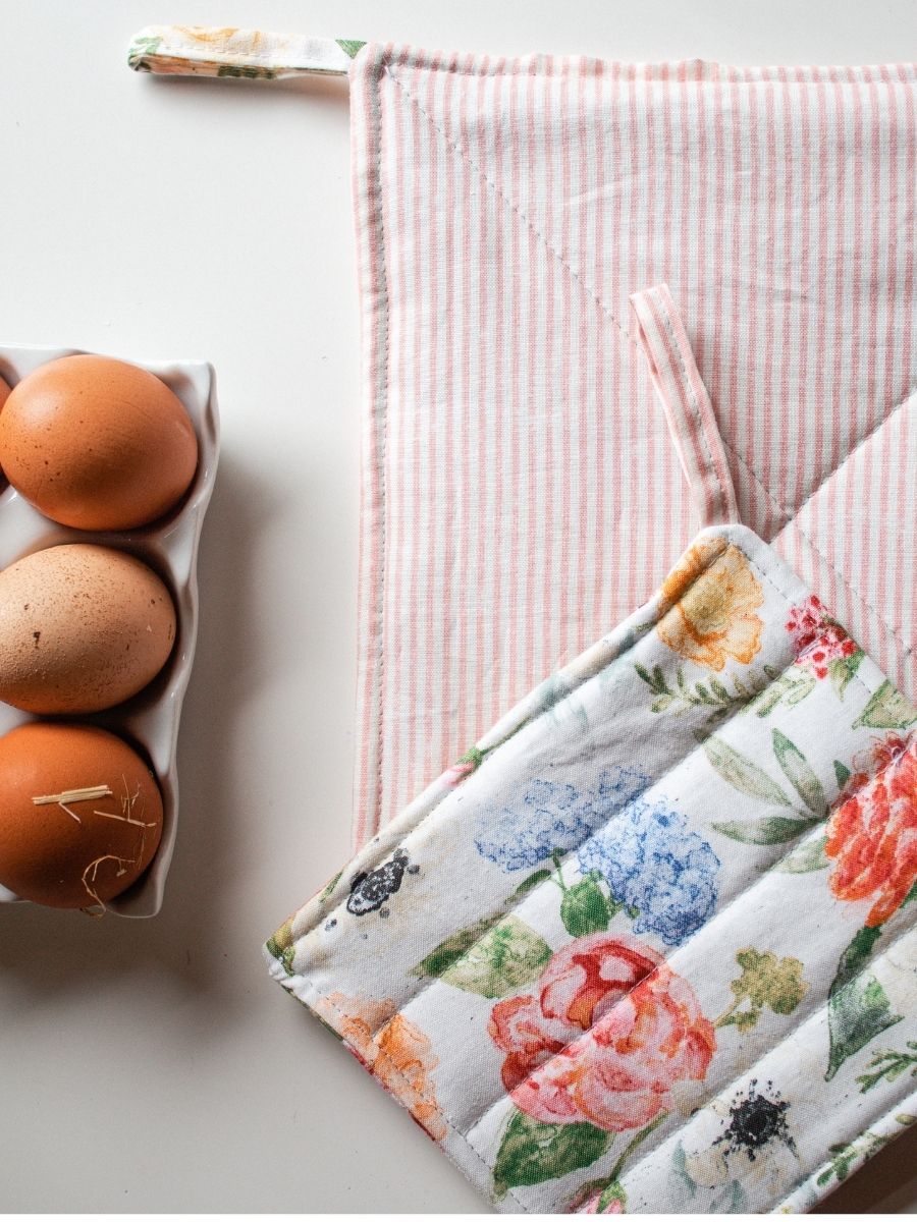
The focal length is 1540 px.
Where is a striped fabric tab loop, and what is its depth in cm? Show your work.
Pixel: (684, 404)
Opposite edges: (647, 289), (722, 521)
Apparent size = sqrt((722 - 647)**2 + (521 - 289)**2) = 244 px
Real size ~ 6.9 cm
Depth = focal length * real size / apparent size = 1540 * 6.9 / 244 = 43.5 cm
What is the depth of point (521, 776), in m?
0.423
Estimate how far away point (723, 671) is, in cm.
42.3
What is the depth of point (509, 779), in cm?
42.3
